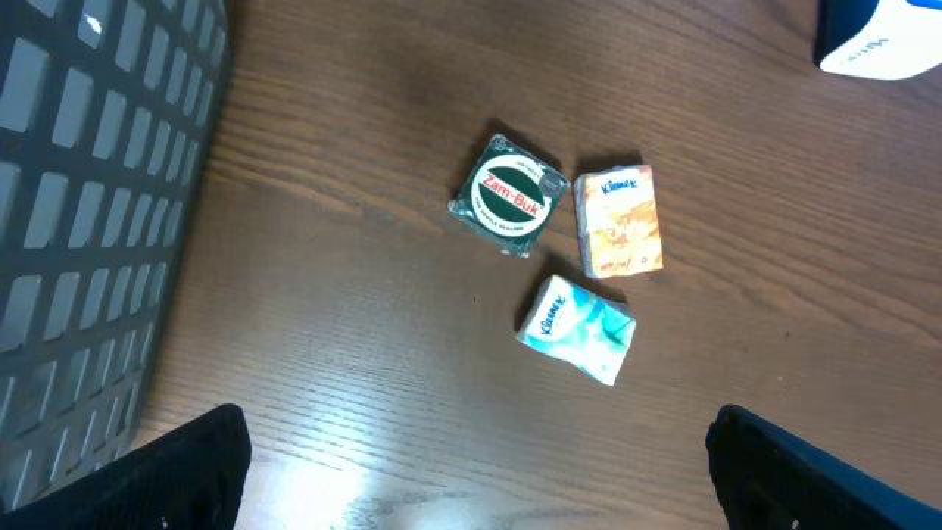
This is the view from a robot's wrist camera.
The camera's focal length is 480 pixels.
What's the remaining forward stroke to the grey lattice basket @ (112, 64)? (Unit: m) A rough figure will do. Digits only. 0.12
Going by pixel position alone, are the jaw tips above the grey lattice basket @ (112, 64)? no
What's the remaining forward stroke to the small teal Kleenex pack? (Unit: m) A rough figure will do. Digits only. 0.20
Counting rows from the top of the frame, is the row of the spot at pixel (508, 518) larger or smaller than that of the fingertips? larger
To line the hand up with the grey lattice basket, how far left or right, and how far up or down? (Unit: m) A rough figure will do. 0.13 to the left and 0.06 up
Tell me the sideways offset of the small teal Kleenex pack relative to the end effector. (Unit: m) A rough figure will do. 0.07 to the right
